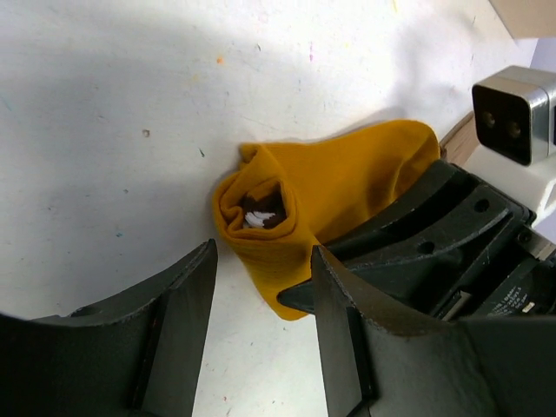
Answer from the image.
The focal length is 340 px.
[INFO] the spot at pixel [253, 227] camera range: 15.5 centimeters.
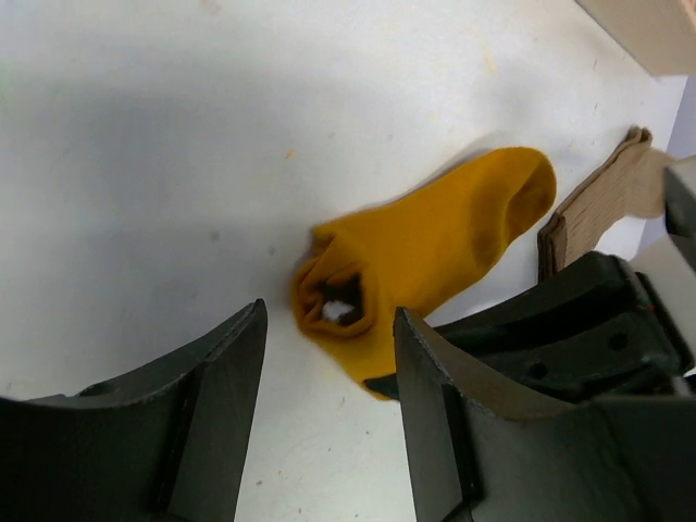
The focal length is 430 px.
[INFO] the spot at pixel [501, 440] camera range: 4.8 centimeters.
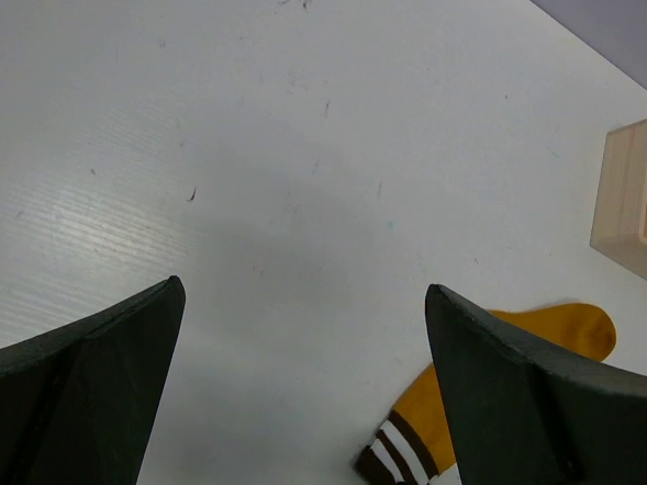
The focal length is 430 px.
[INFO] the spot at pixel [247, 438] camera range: 31.8 centimeters.
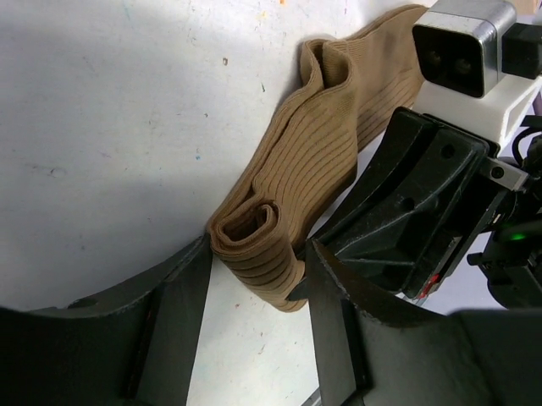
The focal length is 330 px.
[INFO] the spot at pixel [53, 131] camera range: 9.3 centimeters.
